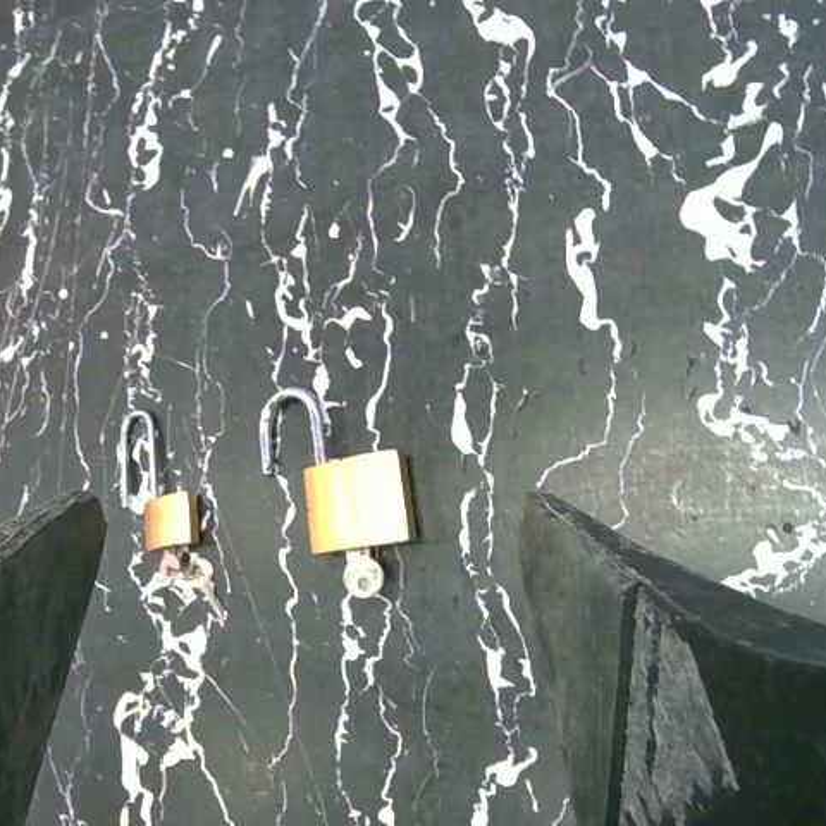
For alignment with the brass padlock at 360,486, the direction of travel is right.
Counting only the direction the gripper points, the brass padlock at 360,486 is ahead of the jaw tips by ten centimetres.
